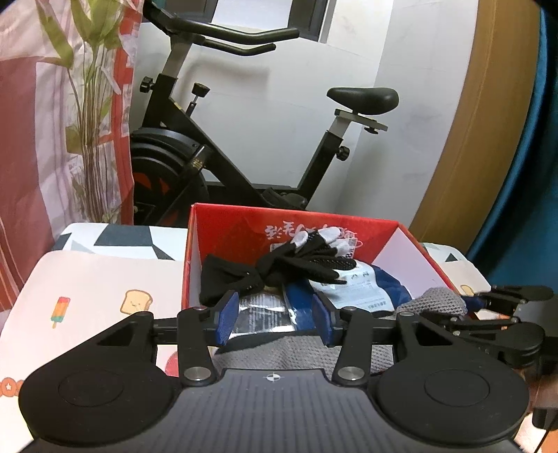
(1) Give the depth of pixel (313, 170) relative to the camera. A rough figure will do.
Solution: 35 in.
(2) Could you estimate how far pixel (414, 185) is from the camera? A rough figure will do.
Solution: 30 in.
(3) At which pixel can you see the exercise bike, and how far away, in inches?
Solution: (223, 167), 33 in
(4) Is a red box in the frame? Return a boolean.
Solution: True
